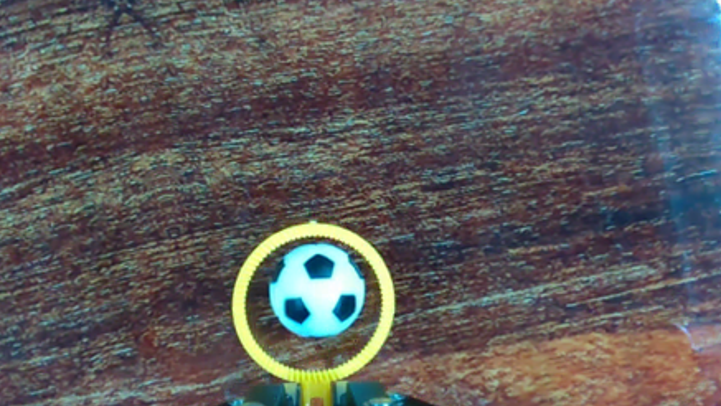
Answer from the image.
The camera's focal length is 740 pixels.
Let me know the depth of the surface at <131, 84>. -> About 28.0 centimeters
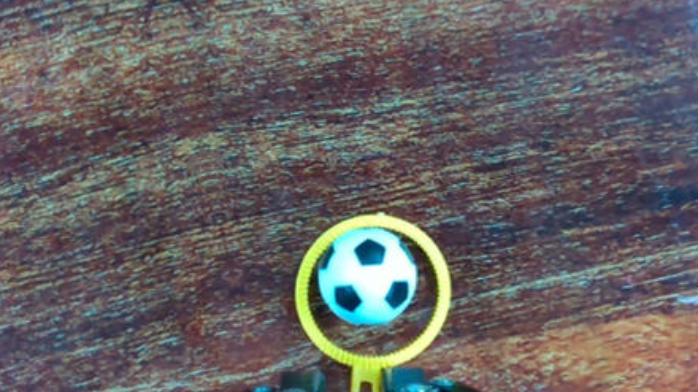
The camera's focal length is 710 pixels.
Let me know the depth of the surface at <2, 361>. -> About 26.7 centimeters
